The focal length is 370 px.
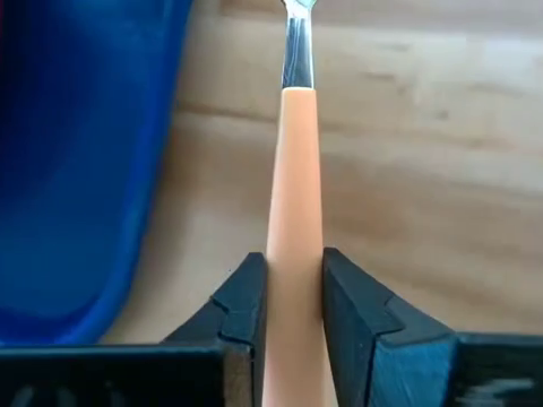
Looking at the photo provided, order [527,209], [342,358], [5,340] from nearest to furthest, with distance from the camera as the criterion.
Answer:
1. [342,358]
2. [527,209]
3. [5,340]

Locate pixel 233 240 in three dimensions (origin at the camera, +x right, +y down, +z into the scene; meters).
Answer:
(-0.018, 0.017, 0.170)

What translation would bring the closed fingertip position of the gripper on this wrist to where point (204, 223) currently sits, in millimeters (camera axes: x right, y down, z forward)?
(-38, -9, 64)

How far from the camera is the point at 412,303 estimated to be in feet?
0.504

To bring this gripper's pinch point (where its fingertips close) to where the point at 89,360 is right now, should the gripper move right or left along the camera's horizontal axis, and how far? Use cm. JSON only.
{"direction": "left", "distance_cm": 2.3}

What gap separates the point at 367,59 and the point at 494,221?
0.278 ft

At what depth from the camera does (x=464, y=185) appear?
0.495 feet

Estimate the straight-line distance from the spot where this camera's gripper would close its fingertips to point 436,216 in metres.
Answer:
0.076

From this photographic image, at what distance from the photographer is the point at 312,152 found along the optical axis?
0.106 m

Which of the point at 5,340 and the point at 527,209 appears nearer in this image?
the point at 527,209

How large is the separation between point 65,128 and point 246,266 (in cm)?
15.3

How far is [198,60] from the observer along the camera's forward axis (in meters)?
0.177

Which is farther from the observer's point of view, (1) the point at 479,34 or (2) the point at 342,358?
(1) the point at 479,34

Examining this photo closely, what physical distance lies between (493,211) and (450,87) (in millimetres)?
53

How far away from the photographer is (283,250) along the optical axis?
0.332ft

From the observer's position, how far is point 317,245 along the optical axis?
10.3cm

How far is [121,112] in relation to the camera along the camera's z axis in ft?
0.602

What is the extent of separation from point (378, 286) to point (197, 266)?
4.33 inches

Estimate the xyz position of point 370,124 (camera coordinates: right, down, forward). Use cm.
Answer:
(4.2, -3.4, 15.9)

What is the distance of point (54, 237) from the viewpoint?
18.9 cm

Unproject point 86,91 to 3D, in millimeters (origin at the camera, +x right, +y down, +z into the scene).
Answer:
(-97, -59, 189)

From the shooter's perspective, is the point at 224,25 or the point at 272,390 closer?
the point at 272,390

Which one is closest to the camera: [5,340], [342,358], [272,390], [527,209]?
[342,358]

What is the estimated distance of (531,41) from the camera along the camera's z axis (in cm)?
14.8

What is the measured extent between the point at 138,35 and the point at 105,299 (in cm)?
13.0

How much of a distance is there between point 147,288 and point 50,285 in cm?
5.7

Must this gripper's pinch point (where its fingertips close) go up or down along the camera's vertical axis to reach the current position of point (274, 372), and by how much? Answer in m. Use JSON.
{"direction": "down", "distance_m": 0.026}
